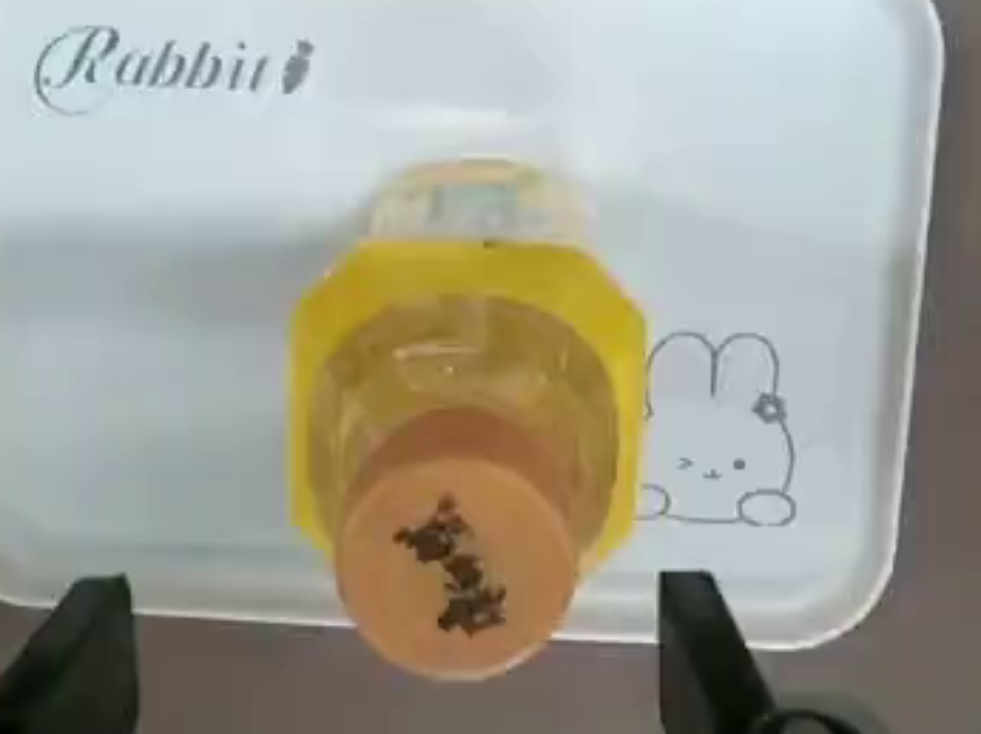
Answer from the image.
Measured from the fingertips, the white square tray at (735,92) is 0.223 m away.
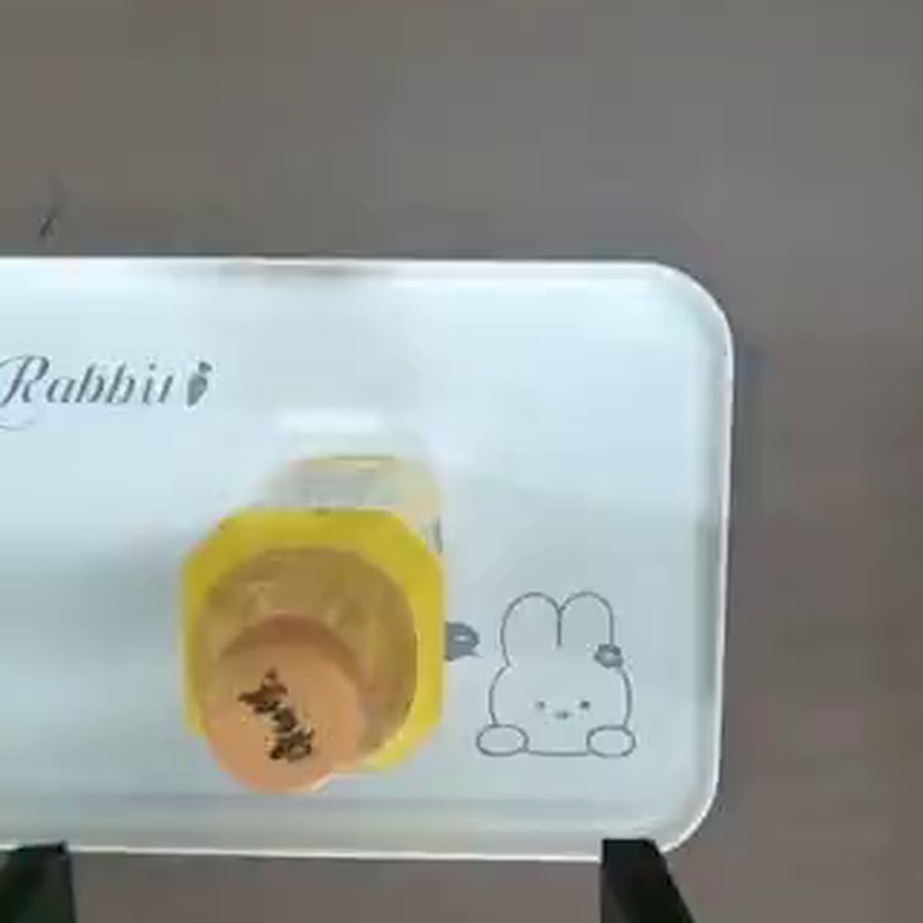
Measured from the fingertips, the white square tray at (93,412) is 0.290 m away.
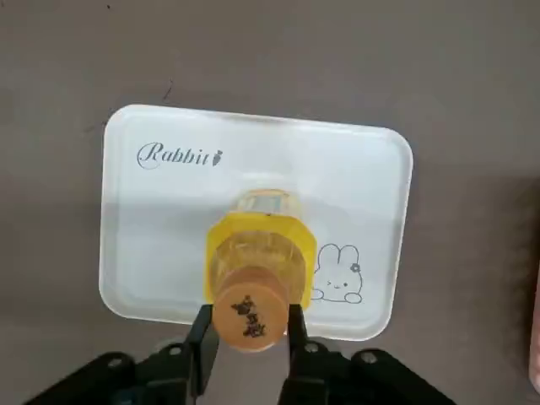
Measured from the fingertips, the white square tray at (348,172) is 0.212 m away.
